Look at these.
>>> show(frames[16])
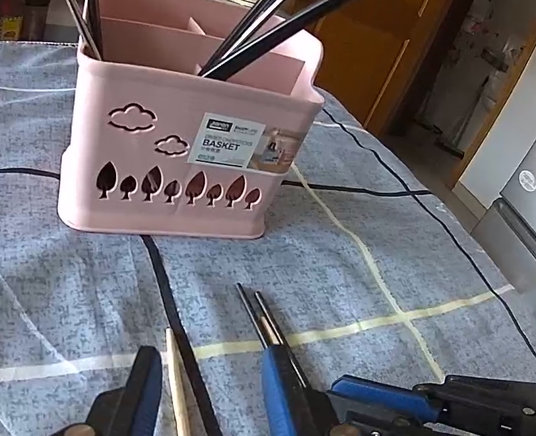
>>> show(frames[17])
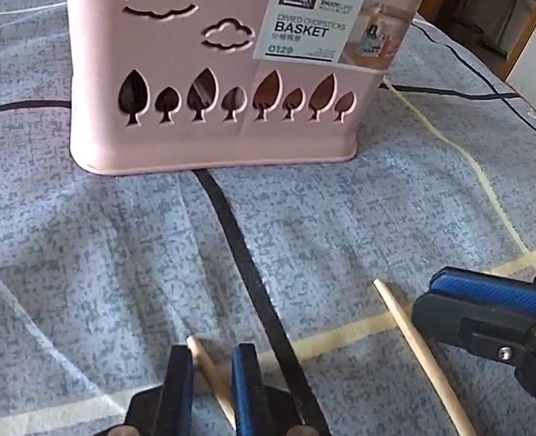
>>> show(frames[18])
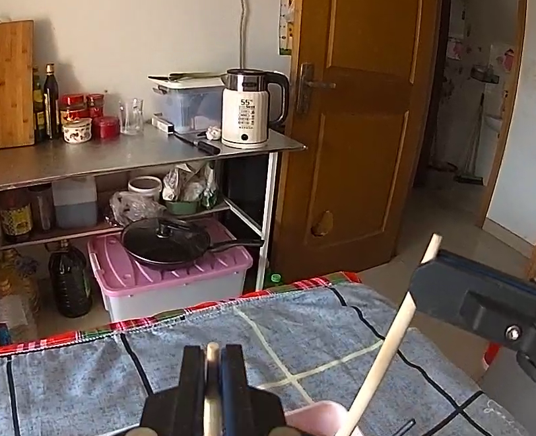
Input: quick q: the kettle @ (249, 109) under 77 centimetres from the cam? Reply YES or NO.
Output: NO
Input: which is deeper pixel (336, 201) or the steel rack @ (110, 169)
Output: pixel (336, 201)
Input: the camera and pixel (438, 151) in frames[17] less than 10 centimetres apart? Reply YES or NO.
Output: NO
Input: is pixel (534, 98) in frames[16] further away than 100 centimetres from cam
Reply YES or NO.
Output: YES
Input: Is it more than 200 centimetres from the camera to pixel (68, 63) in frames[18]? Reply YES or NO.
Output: NO
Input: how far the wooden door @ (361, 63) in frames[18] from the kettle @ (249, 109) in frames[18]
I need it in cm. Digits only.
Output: 57.8
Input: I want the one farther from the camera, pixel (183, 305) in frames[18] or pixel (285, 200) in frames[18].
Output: pixel (285, 200) in frames[18]
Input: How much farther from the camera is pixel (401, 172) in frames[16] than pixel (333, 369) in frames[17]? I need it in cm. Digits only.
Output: 37.7
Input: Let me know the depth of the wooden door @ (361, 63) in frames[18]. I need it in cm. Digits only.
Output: 147.7
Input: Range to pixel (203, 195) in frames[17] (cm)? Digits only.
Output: 16.6
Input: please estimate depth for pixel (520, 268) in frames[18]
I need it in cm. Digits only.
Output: 232.0
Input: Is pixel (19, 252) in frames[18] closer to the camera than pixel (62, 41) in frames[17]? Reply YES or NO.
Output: NO
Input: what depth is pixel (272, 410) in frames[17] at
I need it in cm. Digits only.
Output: 8.9
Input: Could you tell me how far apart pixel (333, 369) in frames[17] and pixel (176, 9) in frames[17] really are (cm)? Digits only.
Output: 13.4
